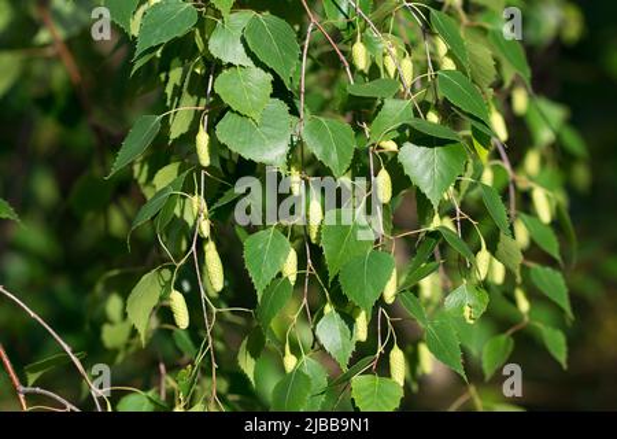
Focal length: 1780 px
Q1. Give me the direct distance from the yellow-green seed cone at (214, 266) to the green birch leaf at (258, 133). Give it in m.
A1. Roughly 0.074m.

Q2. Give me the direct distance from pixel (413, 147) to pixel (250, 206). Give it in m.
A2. Roughly 0.122m.

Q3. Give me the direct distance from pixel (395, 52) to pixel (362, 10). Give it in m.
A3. Roughly 0.031m.

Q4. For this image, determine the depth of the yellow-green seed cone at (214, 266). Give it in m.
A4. Roughly 0.885m.

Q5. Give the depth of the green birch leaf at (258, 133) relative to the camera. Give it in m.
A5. Roughly 0.856m.

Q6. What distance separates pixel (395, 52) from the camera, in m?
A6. Roughly 0.914m.

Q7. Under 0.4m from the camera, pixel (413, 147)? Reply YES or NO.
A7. NO.

